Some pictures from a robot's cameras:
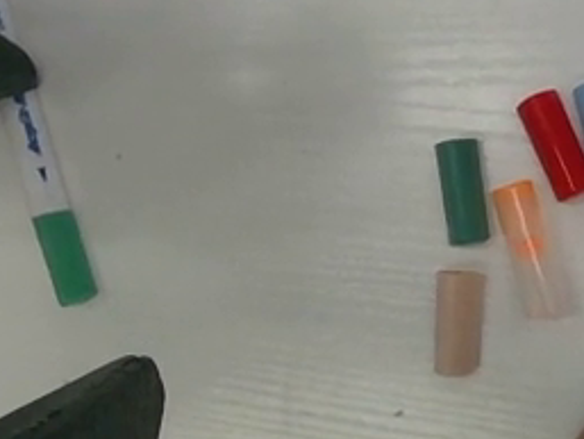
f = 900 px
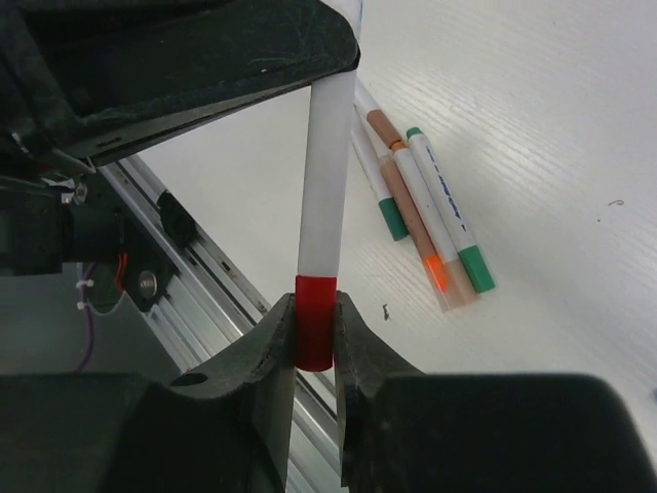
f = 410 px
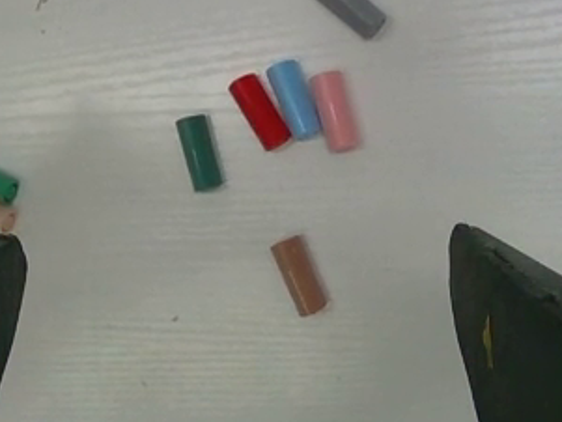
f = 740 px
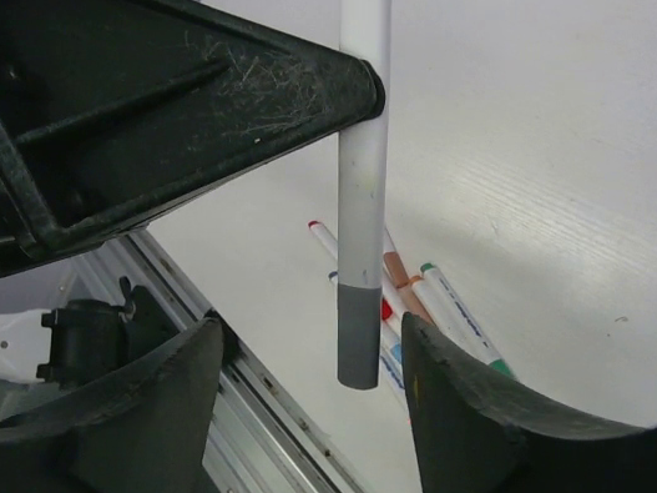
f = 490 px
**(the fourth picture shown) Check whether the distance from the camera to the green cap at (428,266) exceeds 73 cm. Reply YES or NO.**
NO

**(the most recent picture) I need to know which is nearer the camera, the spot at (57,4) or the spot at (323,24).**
The spot at (57,4)

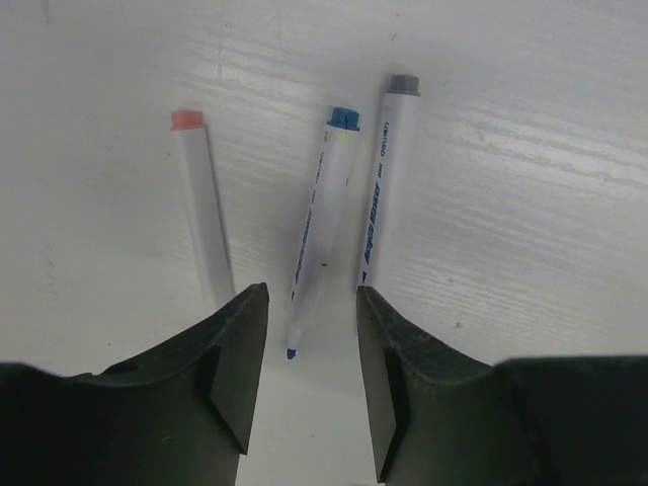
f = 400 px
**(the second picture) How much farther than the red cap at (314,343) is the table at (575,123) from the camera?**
Approx. 11 cm

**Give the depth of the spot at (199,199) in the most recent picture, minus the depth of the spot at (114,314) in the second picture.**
-31 cm

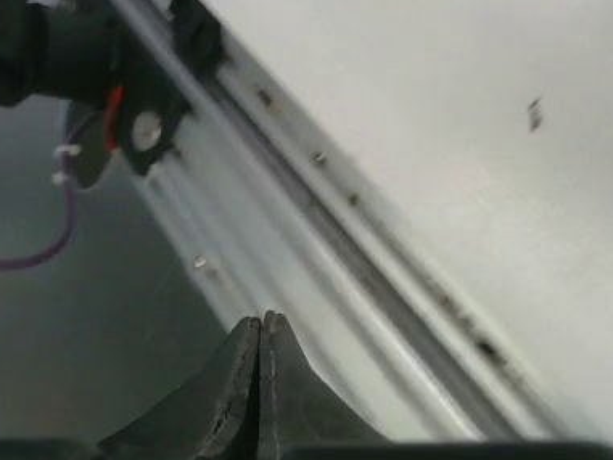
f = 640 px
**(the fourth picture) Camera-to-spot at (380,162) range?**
Approx. 13 cm

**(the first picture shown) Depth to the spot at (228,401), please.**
Approx. 29 cm

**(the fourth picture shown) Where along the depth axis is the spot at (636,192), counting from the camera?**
Approx. 32 cm

